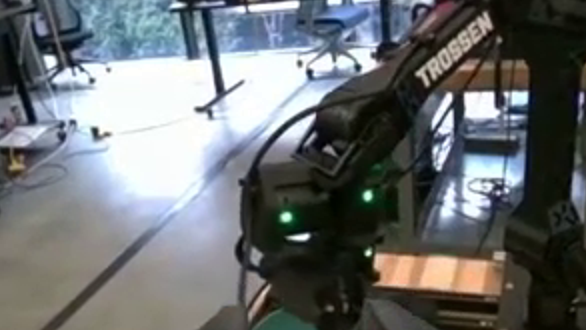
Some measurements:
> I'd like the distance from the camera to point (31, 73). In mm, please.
about 5189 mm
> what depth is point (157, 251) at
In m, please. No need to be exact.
about 3.04 m
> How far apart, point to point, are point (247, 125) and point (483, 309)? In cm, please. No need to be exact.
about 390 cm
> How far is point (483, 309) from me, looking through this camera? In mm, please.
about 871 mm
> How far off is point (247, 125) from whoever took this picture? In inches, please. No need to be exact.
about 185 in
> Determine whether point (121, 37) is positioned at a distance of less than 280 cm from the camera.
no
